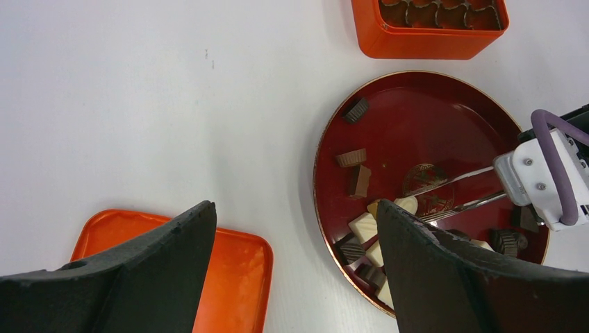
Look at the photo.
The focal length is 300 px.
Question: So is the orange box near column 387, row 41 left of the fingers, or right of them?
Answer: right

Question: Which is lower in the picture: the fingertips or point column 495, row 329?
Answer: point column 495, row 329

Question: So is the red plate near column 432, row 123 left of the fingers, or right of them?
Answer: right

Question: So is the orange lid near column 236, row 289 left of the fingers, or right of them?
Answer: left

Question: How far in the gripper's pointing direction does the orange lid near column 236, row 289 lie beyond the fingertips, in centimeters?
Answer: 1.6

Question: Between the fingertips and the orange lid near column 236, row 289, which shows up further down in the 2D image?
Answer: the orange lid near column 236, row 289

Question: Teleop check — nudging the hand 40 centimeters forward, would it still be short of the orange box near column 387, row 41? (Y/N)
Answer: N

